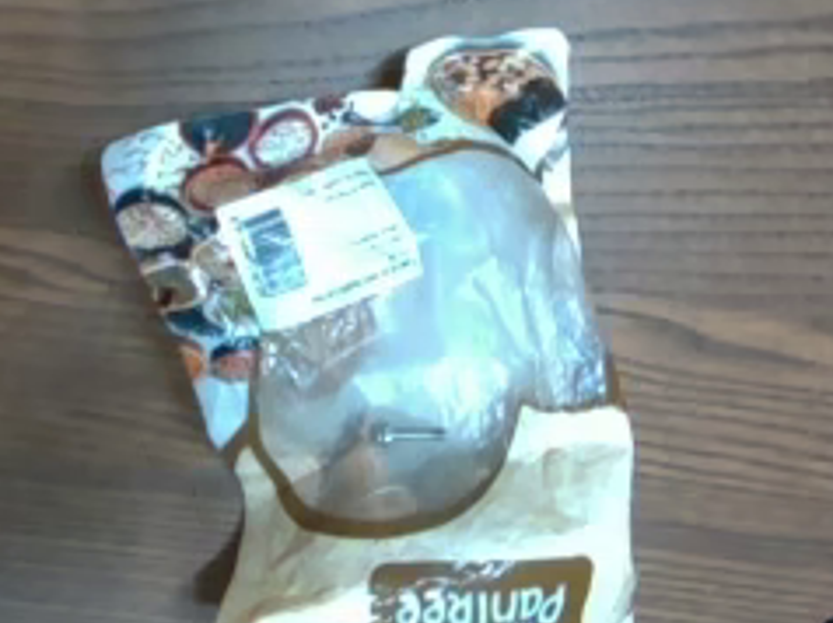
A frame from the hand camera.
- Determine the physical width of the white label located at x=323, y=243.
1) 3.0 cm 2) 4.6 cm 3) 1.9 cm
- 2
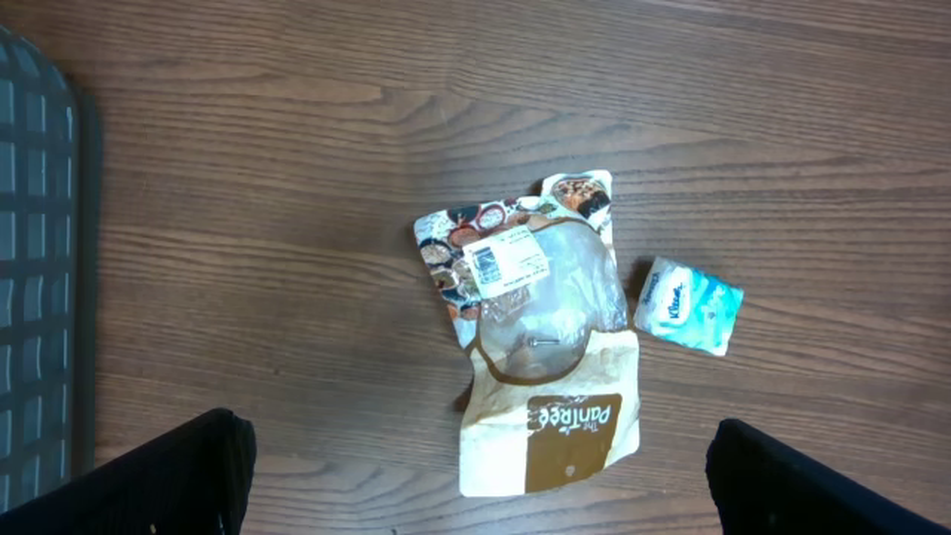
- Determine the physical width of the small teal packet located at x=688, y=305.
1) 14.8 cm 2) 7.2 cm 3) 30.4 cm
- 2
